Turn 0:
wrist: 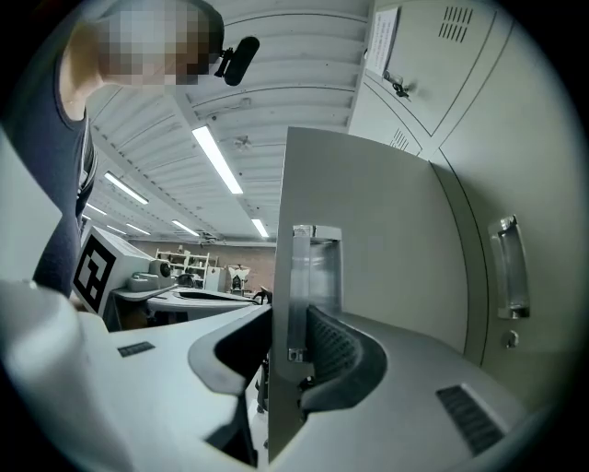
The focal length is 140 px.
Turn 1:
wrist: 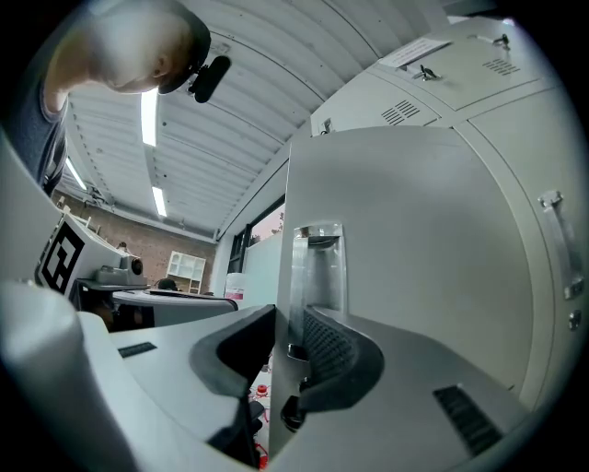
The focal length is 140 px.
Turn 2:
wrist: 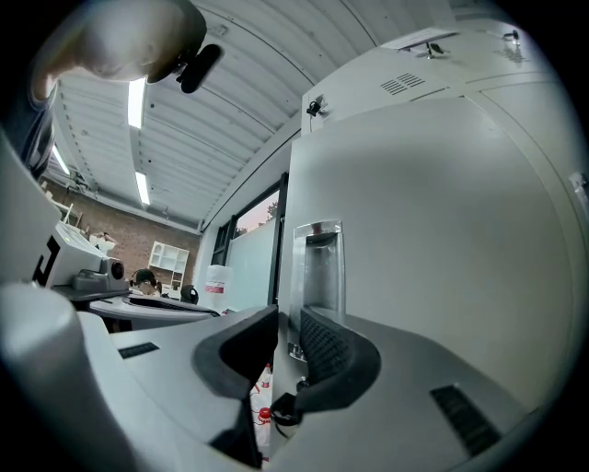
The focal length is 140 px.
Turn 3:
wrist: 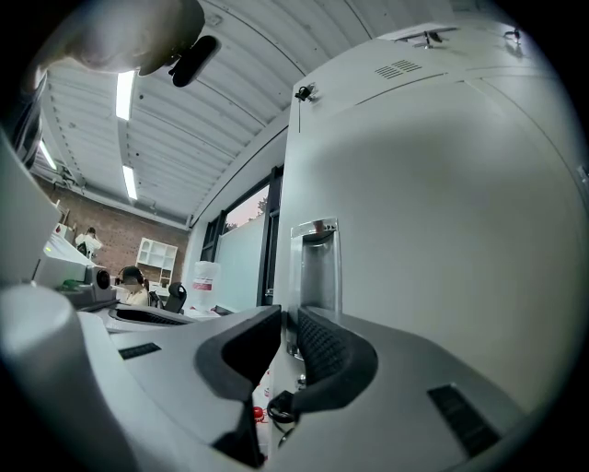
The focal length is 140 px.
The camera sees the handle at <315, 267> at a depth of 0.12 metres.
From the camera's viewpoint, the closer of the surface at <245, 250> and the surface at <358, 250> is the surface at <358, 250>.
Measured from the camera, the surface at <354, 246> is 0.11 metres away.
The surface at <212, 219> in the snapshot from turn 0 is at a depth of 3.82 metres.
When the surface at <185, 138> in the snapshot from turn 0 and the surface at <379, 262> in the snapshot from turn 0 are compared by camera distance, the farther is the surface at <185, 138> in the snapshot from turn 0.
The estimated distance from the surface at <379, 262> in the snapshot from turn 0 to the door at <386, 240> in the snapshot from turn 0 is 0.02 metres.
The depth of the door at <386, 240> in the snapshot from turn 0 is 0.11 metres.
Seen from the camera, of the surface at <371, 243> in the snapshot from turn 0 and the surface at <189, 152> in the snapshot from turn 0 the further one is the surface at <189, 152> in the snapshot from turn 0.
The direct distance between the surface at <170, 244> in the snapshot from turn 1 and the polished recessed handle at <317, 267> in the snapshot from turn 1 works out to 4.75 metres.
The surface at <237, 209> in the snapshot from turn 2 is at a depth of 2.65 metres.
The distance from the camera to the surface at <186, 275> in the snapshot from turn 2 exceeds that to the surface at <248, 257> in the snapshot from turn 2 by 1.34 metres.
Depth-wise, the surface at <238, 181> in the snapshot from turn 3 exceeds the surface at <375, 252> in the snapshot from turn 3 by 1.85 metres.
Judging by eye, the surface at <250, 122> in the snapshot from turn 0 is 1.34 metres from the camera.
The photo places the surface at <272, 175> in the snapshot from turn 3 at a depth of 1.65 metres.
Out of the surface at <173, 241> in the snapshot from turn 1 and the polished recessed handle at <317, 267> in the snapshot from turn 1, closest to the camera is the polished recessed handle at <317, 267> in the snapshot from turn 1.
